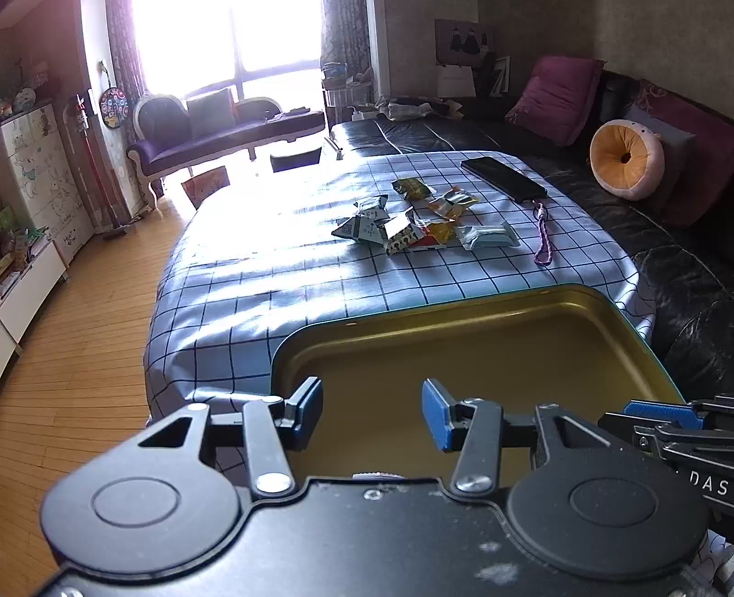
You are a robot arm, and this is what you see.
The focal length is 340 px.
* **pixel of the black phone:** (503, 177)
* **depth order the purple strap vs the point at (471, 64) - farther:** the point at (471, 64)
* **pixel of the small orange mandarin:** no small orange mandarin in view
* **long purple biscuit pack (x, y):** not visible
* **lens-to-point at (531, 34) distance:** 174.5 cm
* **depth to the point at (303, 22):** 222.0 cm
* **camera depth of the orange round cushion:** 101.6 cm
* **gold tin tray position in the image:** (482, 322)
